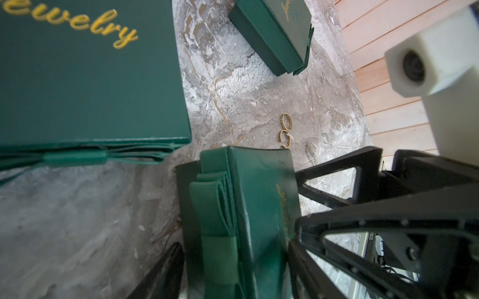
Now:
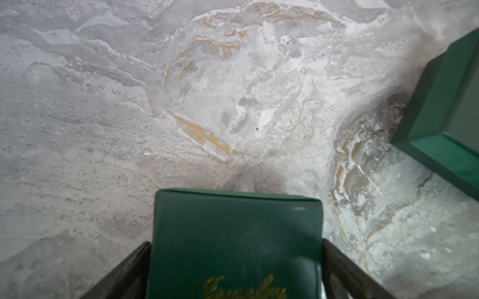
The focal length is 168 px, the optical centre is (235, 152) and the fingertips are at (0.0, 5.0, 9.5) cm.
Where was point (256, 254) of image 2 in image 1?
out of view
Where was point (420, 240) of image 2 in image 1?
[249, 92]
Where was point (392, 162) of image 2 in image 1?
[230, 32]
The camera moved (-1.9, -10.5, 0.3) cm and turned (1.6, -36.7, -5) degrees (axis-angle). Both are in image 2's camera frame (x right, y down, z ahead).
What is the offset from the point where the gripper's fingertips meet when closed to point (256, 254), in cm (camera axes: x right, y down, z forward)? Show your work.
Match in image 1: out of view, so can't triangulate
Estimated depth ≈ 7.7 cm
Right of the camera ≈ 1.0 cm
Down from the camera ≈ 4.3 cm
From the fingertips = (right, down, depth) - fingertips = (1.0, 4.3, 7.7) - (0.0, 5.0, 9.5) = (1.0, -0.7, -1.8) cm
Between the fingers? maybe
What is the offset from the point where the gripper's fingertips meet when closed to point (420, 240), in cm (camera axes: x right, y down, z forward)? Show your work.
Match in image 1: (249, 92)
Lens distortion: small, but non-square pixels can throw off triangulation
Estimated depth ≈ 12.2 cm
Right of the camera ≈ 13.5 cm
Down from the camera ≈ 5.9 cm
From the fingertips = (right, down, depth) - fingertips = (13.5, 5.9, 12.2) - (0.0, 5.0, 9.5) = (13.5, 0.9, 2.7) cm
Between the fingers? no
